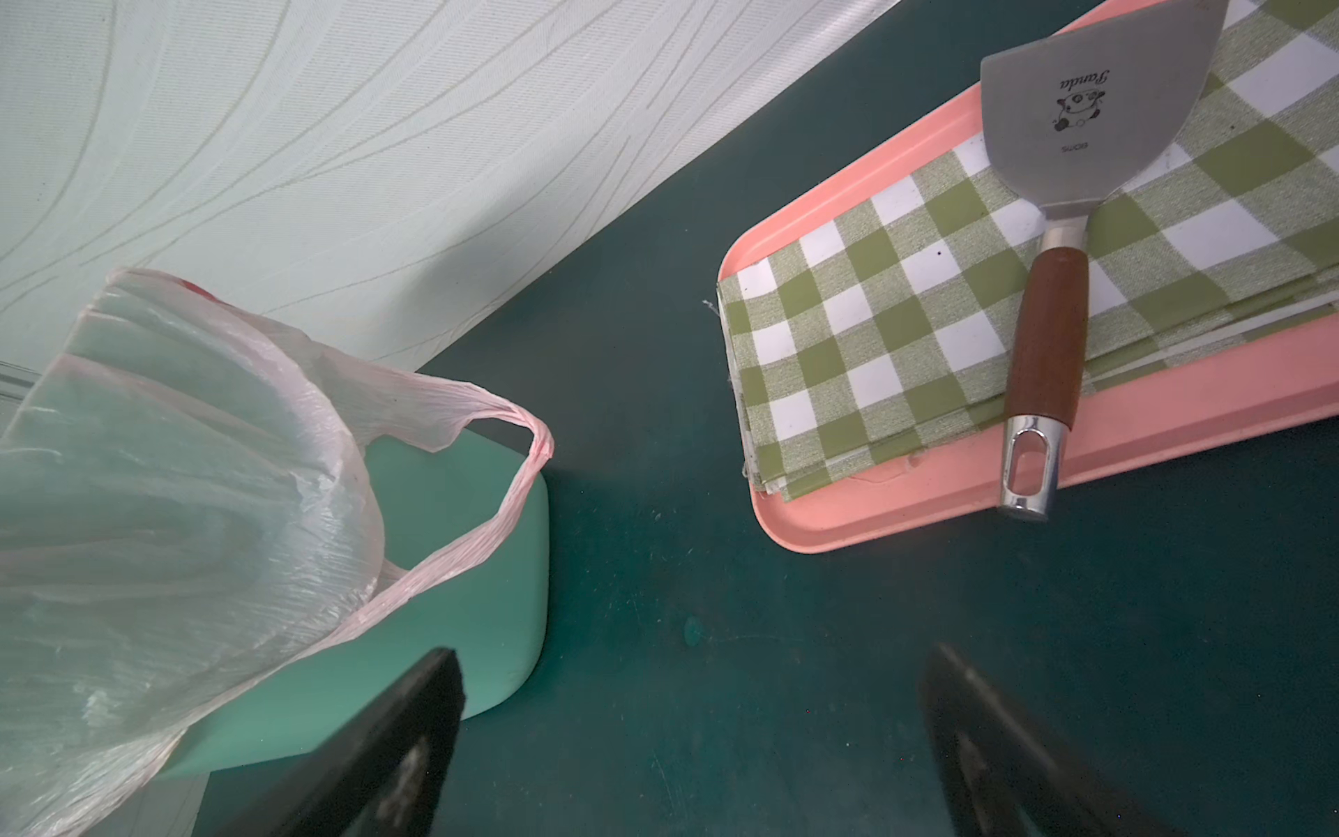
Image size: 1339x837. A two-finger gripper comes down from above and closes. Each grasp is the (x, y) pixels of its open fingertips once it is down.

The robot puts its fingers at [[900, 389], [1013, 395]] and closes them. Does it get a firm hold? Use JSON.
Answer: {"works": false, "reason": "finger_hits_object"}

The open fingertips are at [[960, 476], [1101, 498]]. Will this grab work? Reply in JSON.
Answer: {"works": false, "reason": "off_balance"}

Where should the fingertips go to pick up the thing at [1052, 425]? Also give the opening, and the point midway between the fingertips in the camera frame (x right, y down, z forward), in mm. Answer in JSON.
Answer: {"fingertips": [[988, 356], [1123, 358]], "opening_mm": 47, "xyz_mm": [158, -20, 204]}

